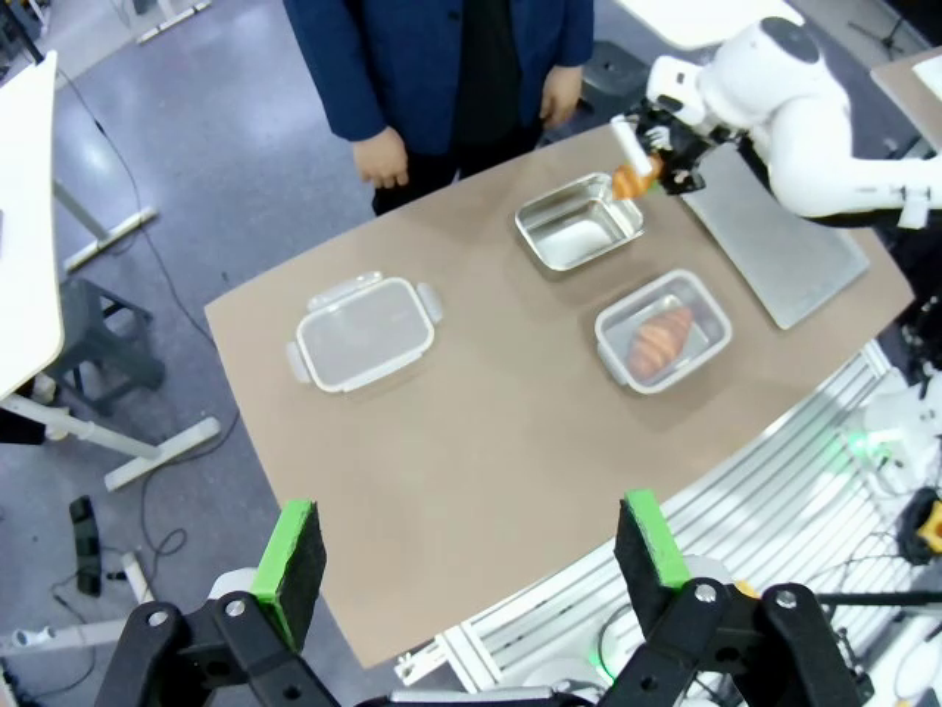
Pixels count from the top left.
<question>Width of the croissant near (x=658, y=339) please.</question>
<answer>2.7 inches.</answer>
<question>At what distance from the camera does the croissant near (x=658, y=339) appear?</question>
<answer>28.6 inches.</answer>
